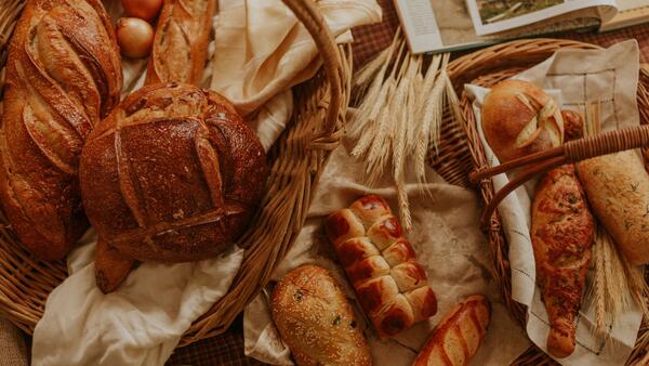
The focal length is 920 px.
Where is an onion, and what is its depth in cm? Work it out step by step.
Pixel: (134, 37)
Endpoints: (124, 17), (144, 56)
Size in the image = sqrt((144 - 124)**2 + (56 - 17)**2) = 44 px
Physical size ~ 5.8 cm
Depth = focal length * physical size / size in the image = 920 * 5.8 / 44 = 121.3 cm
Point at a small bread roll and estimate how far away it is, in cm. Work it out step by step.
Pixel: (381, 265)
Endpoints: (351, 205), (411, 325)
Size in the image = sqrt((411 - 351)**2 + (325 - 205)**2) = 134 px
Physical size ~ 17.3 cm
Depth = focal length * physical size / size in the image = 920 * 17.3 / 134 = 118.8 cm
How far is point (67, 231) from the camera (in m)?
1.135
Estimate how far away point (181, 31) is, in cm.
119.9
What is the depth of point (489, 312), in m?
1.192
